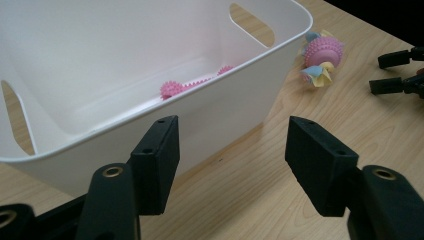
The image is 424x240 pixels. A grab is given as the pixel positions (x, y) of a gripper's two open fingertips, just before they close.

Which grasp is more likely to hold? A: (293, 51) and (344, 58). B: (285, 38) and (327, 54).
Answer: A

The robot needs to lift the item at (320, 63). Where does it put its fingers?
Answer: [[299, 53], [340, 68]]

